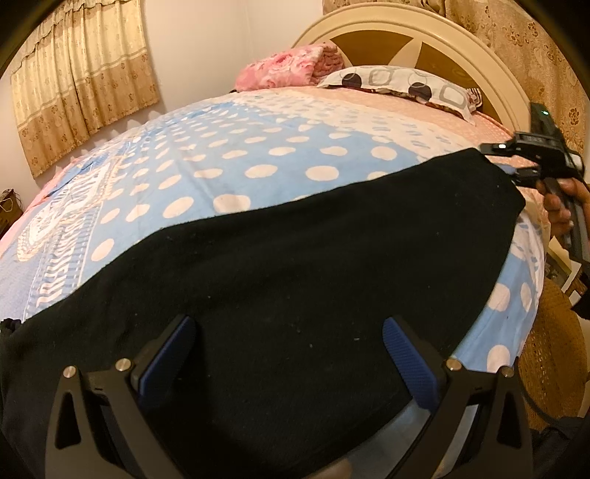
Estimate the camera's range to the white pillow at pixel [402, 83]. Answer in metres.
Depth: 0.521 metres.
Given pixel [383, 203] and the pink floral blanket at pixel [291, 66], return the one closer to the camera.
Pixel [383, 203].
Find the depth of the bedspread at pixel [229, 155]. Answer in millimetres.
Roughly 254 millimetres from the viewpoint.
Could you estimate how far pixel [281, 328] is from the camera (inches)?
I'd estimate 3.7 inches.
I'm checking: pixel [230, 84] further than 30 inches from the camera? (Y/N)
Y.
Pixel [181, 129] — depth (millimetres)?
437 millimetres from the camera.
